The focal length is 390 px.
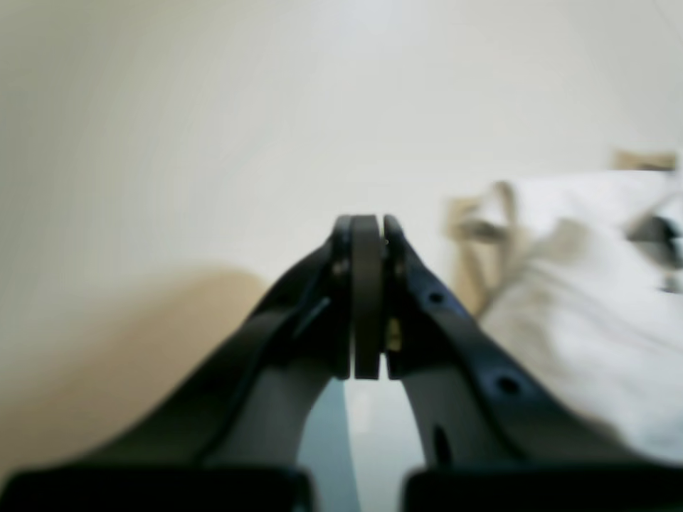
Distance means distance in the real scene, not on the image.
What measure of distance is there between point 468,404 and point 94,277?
132 millimetres

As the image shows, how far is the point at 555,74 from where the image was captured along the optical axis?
234 mm

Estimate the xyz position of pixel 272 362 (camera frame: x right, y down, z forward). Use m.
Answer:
(-0.012, 0.019, 0.071)

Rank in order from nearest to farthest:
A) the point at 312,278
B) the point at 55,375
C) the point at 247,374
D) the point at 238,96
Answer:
1. the point at 247,374
2. the point at 312,278
3. the point at 55,375
4. the point at 238,96

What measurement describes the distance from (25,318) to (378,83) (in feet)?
0.576

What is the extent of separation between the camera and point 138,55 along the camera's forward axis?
0.555 ft

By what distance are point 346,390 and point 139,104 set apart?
0.142 m

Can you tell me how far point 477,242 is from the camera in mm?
178

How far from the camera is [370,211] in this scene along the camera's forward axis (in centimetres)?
17.1

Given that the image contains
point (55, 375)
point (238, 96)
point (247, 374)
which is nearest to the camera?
point (247, 374)

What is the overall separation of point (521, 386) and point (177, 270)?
4.87 inches

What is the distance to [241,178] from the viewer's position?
0.163m

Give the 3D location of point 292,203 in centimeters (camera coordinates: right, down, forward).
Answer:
(-2.0, -2.2, 16.5)

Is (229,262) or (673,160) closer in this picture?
(229,262)

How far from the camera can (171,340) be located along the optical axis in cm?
13.8

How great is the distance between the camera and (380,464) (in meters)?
0.141

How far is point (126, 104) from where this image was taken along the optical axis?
6.34 inches

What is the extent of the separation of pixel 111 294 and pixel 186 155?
0.061 meters

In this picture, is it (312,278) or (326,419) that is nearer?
(312,278)

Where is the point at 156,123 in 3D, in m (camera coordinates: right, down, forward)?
(-0.075, -0.054, 0.162)

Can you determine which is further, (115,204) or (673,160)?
(673,160)

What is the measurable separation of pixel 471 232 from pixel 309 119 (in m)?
0.092

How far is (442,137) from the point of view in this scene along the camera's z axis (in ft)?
0.639
